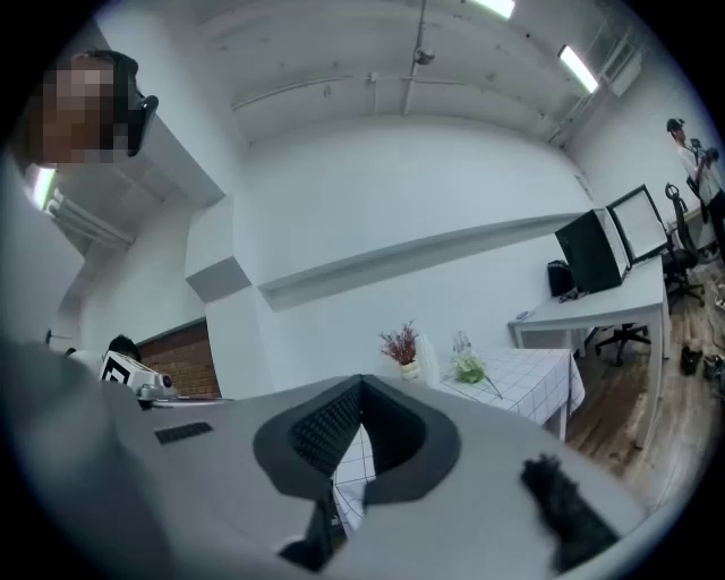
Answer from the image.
**Question:** Give me the depth of the spot at pixel (361, 258). Measure in millimetres. No need to be exact.
**Answer:** 1045 mm.

**Question:** Range to the spot at pixel (262, 346)? Measure in millimetres. No need to be exact.
**Answer:** 825 mm.

**Question:** depth of the spot at pixel (470, 306)
Measure in millimetres. No need to be exact.
**Answer:** 1062 mm.

**Question:** Along the viewing direction, how far away is the spot at pixel (340, 221)? Measure in millimetres. No need to be exact.
**Answer:** 1013 mm.

**Question:** How far is the spot at pixel (340, 221) from the spot at pixel (361, 258)? Measure in millimetres. No need to be exact.
**Answer:** 270 mm.

